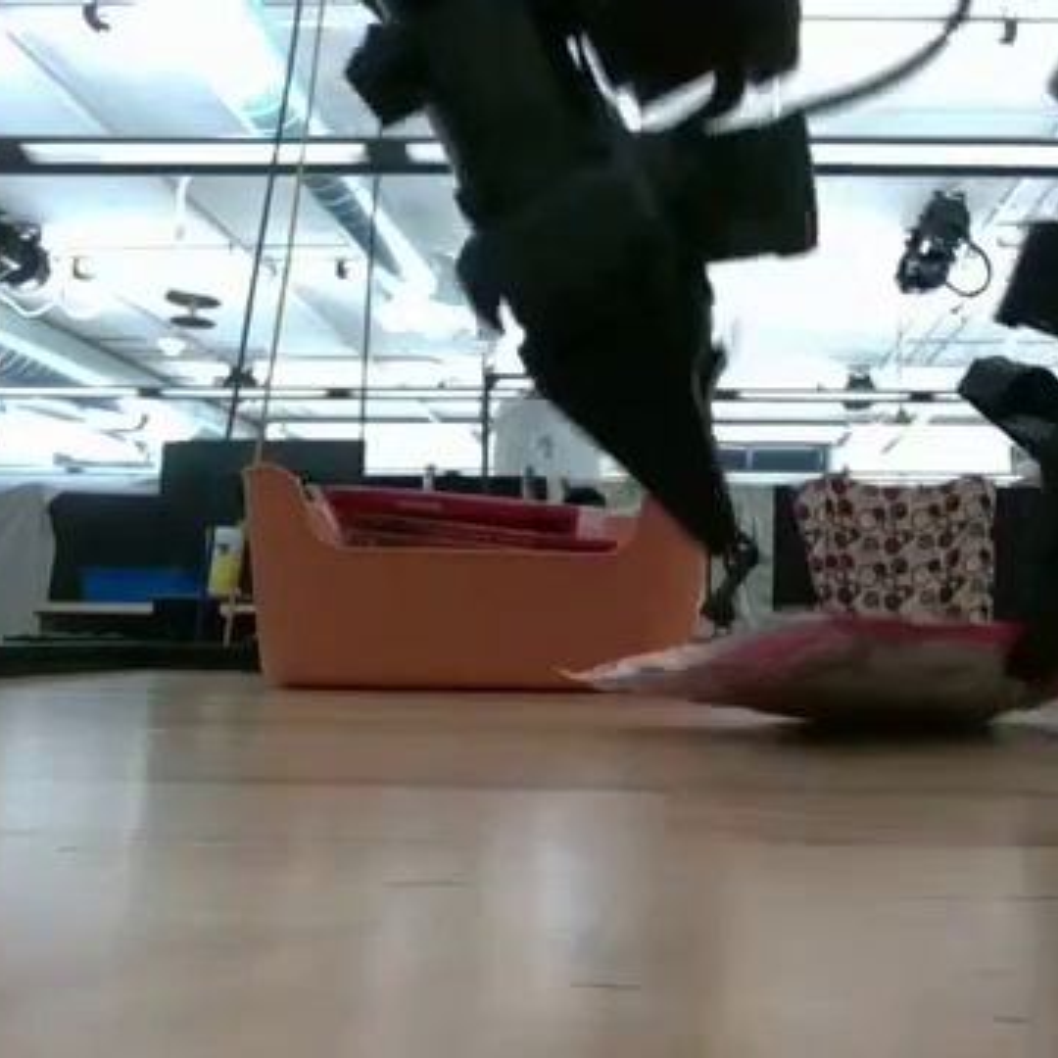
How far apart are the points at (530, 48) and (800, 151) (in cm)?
9.7
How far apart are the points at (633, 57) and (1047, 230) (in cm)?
15.5
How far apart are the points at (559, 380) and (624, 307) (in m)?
0.029
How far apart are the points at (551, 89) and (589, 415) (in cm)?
11.1
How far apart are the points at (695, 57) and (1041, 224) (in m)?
0.134
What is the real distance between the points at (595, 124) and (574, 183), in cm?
8.6
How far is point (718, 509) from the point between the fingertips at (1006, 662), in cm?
10.9
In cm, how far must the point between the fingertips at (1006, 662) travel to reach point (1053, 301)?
11.9
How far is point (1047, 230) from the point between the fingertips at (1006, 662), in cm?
13.7
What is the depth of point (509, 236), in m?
0.242
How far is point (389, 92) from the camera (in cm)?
34.6
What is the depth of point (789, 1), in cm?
32.7
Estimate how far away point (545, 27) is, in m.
0.324
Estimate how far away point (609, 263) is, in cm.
24.3
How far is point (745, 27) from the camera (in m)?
0.328
